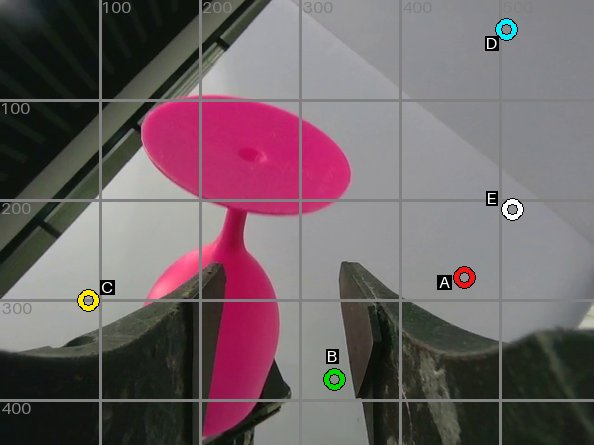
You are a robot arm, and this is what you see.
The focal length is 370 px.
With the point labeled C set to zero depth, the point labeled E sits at 5.4 inches.
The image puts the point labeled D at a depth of 21.0 inches.
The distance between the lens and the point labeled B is 27.9 inches.
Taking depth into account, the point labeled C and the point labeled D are 32.2 inches apart.
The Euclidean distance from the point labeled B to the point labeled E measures 20.9 inches.
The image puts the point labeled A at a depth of 30.0 inches.
